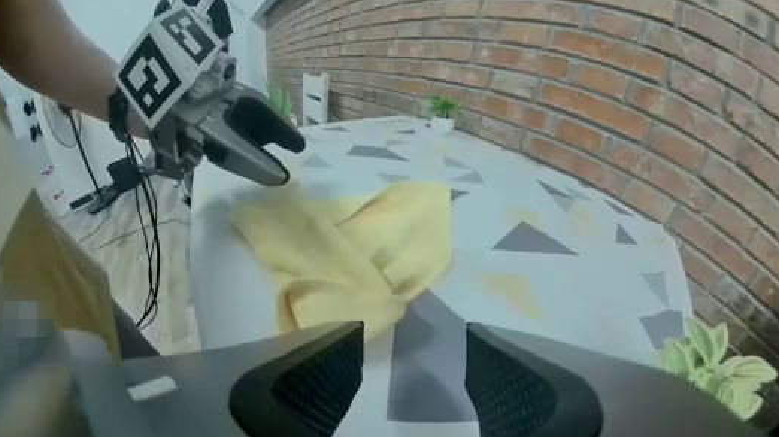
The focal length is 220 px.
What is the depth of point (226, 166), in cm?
17.7
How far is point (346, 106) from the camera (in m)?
0.986
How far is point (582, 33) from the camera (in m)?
0.304
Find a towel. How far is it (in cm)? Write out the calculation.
Location: (352, 242)
Edge pixels: (265, 267), (452, 257)
Size in the image = sqrt((452 - 265)^2 + (267 - 257)^2) = 187 px
Actual size: about 17.0 cm
Distance from the camera = focal length * actual size / size in the image = 220 * 17.0 / 187 = 20.0 cm
